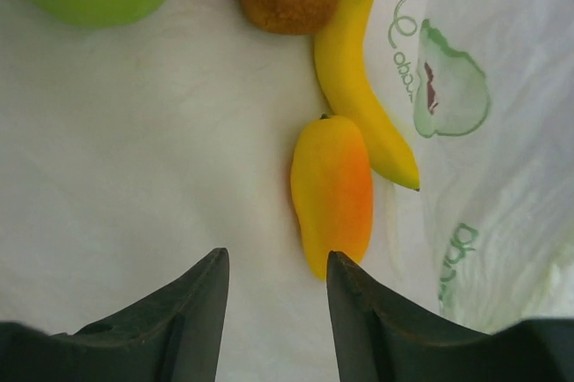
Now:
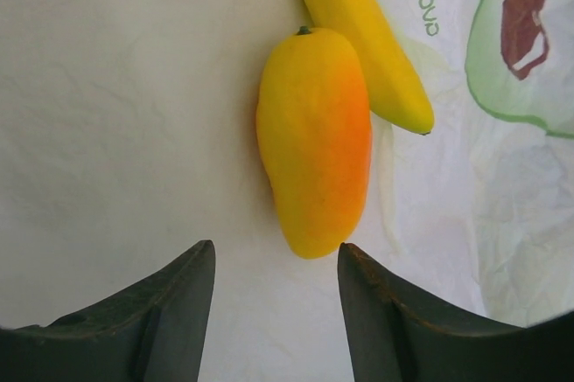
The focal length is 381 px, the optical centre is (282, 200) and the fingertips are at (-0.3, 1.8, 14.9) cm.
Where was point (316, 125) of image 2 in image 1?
[330, 176]
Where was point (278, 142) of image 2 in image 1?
[304, 187]
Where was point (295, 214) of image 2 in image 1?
[315, 241]
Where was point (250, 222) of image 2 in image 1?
[284, 249]
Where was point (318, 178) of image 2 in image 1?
[332, 214]
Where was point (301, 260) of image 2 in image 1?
[318, 280]
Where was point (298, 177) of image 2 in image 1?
[318, 211]
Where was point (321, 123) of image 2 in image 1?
[334, 174]
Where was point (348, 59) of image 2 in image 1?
[354, 134]
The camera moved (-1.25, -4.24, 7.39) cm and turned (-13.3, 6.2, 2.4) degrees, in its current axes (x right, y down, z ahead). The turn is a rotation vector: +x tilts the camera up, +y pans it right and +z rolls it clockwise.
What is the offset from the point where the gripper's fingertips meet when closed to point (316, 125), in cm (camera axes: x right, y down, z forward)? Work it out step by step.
Same point in image 1: (330, 176)
Lens distortion: small
Without the rotation = (330, 176) rotated by (13.3, -6.2, -2.4) degrees = (287, 83)
Shift in y = 83 - 125 = -42 px
Pixels from centre = 83 - 200 = -117 px
Depth = (focal length * move down - pixels from centre * move ahead) / shift = (381 * (-4.24) - (-117) * 7.39) / (-42) = (-1615.44 - (-864.63)) / (-42) = -750.81 / (-42) = 17.9 cm
Right of the camera = (x - centre x) * depth / focal length = (316 - 282) * 17.9 / 381 = 1.6 cm
Down from the camera = (y - centre y) * depth / focal length = (125 - 200) * 17.9 / 381 = -3.5 cm
Offset = (right, down, depth) - fingertips = (1.6, -3.5, 17.9) - (-0.3, 1.8, 14.9) = (1.9, -5.3, 3.0) cm
If I closed now, would that point be between the fingertips? no
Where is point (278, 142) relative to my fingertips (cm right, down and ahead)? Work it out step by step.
Same point in image 1: (304, 187)
Lens distortion: small
Without the rotation = (304, 187) rotated by (13.3, -6.2, -2.4) degrees = (260, 96)
Shift in y = 96 - 142 = -46 px
Pixels from centre = 96 - 200 = -104 px
Depth = (focal length * move down - pixels from centre * move ahead) / shift = (381 * (-4.24) - (-104) * 7.39) / (-46) = (-1615.44 - (-768.56)) / (-46) = -846.88 / (-46) = 18.4 cm
Right of the camera = (x - centre x) * depth / focal length = (278 - 282) * 18.4 / 381 = -0.2 cm
Down from the camera = (y - centre y) * depth / focal length = (142 - 200) * 18.4 / 381 = -2.8 cm
Offset = (right, down, depth) - fingertips = (-0.2, -2.8, 18.4) - (-0.3, 1.8, 14.9) = (0.1, -4.6, 3.5) cm
If I closed now, would that point be between the fingertips? no
